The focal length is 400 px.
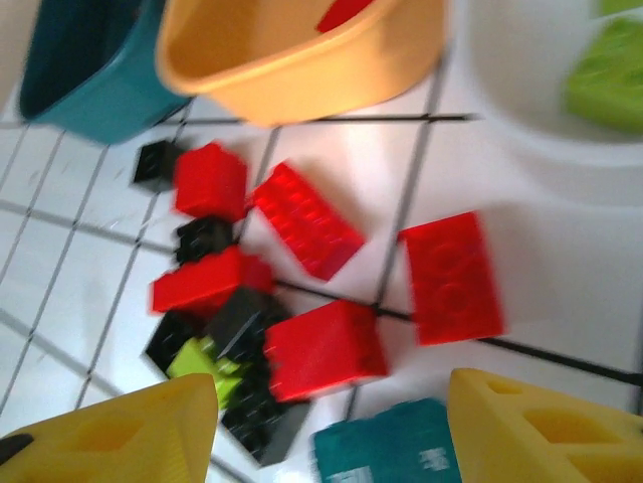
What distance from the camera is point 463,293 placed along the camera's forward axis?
0.147m

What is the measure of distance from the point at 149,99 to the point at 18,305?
0.768 ft

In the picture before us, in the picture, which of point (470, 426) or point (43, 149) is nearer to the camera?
point (470, 426)

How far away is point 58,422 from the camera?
68mm

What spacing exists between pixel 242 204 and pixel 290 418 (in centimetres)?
12.8

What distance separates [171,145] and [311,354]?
7.51 inches

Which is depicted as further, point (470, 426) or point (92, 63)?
point (92, 63)

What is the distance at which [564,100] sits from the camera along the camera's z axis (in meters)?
0.158

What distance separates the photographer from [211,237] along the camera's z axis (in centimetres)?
23.0

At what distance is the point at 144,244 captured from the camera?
292mm

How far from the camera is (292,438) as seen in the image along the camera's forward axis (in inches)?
7.24

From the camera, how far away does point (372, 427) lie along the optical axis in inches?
5.93

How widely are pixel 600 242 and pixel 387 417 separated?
104mm

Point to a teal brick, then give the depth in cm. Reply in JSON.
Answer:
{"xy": [387, 447], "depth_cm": 14.4}

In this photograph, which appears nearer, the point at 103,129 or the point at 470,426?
the point at 470,426

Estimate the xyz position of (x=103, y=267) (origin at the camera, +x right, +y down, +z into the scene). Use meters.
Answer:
(-0.171, 0.017, 0.310)

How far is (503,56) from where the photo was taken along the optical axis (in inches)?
7.10

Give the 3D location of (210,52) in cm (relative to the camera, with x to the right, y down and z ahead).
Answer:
(-7.1, -12.3, 25.2)
